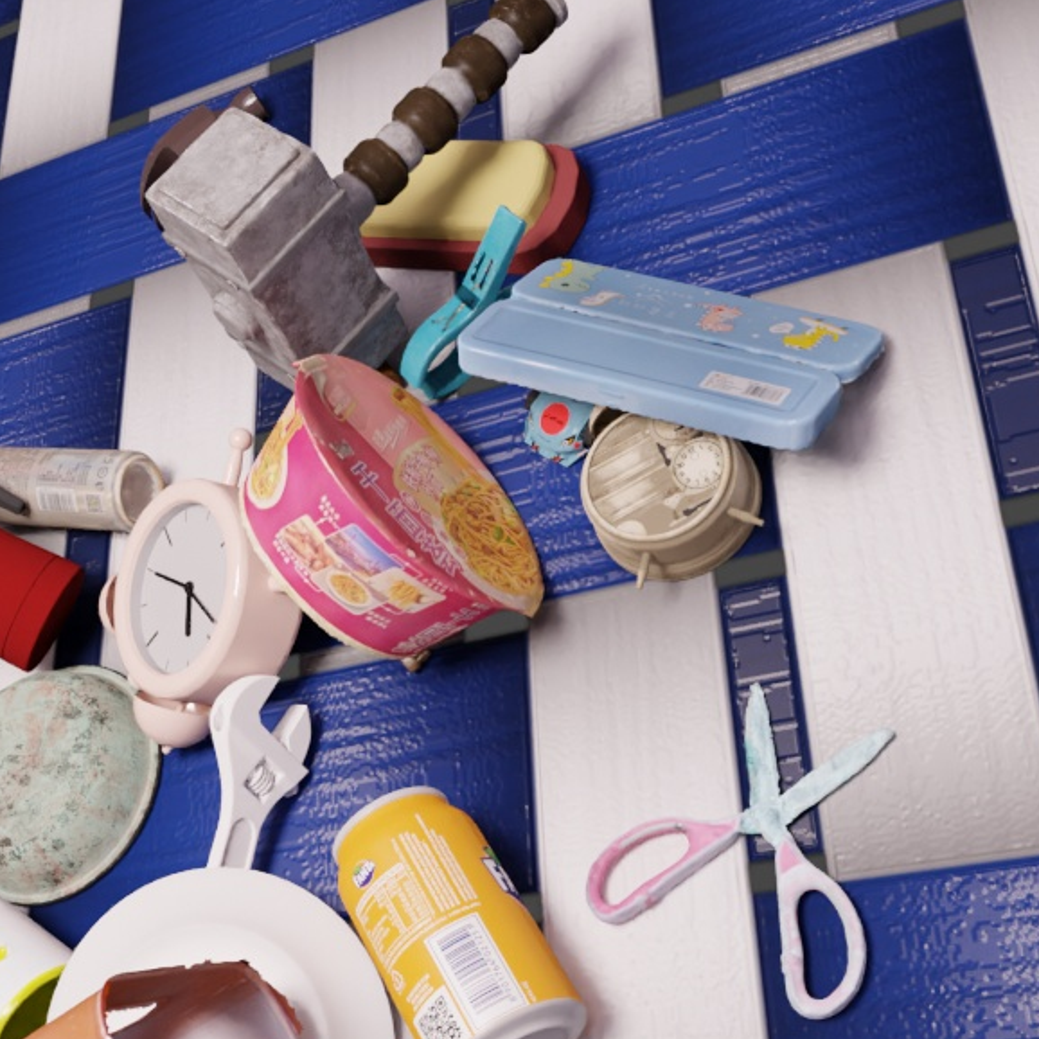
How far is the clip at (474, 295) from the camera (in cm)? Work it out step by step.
Edge pixels: (512, 211), (419, 397)
Real size across the view: about 12.6 cm
Apparent size = sqrt((512 - 419)^2 + (397 - 211)^2) = 208 px
Focal length: about 1650 px
Distance from the camera = focal length * real size / apparent size = 1650 * 12.6 / 208 = 100.0 cm
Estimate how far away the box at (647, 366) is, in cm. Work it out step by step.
Edge pixels: (482, 310), (843, 390)
Real size across the view: about 20.1 cm
Apparent size = sqrt((843 - 482)^2 + (390 - 310)^2) = 370 px
Distance from the camera = focal length * real size / apparent size = 1650 * 20.1 / 370 = 89.6 cm
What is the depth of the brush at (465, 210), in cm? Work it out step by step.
Edge pixels: (370, 217), (586, 221)
Real size across the view: about 13.8 cm
Apparent size = sqrt((586 - 370)^2 + (221 - 217)^2) = 216 px
Distance from the camera = focal length * real size / apparent size = 1650 * 13.8 / 216 = 105.4 cm
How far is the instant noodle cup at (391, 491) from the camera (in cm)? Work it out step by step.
Edge pixels: (323, 354), (526, 616)
Real size across the view: about 18.2 cm
Apparent size = sqrt((526 - 323)^2 + (616 - 354)^2) = 331 px
Distance from the camera = focal length * real size / apparent size = 1650 * 18.2 / 331 = 90.7 cm
